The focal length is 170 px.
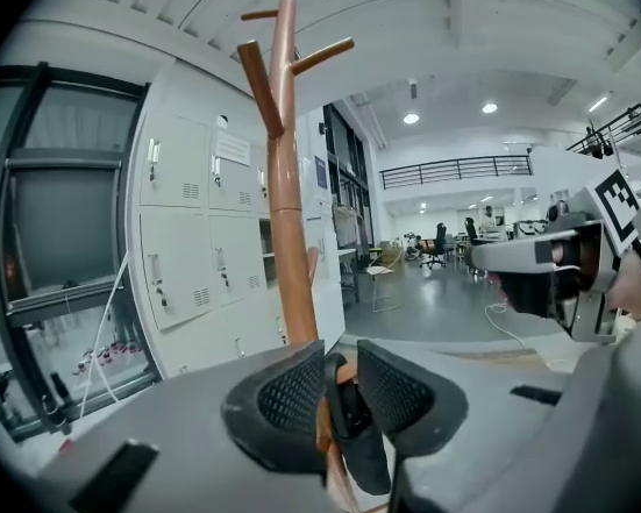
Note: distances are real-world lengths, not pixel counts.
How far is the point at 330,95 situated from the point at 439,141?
18.244 ft

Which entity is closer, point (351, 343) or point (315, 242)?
point (315, 242)

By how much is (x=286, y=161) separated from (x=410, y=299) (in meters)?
2.54

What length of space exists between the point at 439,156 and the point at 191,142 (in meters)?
6.65

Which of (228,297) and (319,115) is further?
(319,115)

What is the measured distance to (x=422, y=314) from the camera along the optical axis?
1761 mm

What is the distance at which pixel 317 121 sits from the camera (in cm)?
242.8

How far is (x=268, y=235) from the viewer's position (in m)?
1.34

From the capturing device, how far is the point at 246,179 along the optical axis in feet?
2.95

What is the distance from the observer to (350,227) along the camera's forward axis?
9.595 ft

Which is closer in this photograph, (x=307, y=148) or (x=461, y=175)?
(x=307, y=148)

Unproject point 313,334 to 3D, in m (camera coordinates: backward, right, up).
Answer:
(-0.170, -0.008, -0.079)

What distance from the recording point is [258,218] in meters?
0.98

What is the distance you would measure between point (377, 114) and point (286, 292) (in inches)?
251.85

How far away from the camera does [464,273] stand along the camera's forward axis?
2883 millimetres

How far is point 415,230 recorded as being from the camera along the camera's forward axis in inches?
205.52

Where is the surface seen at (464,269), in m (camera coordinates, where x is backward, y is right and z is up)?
(-3.195, 3.226, -0.297)

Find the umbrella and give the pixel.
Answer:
(363, 449)
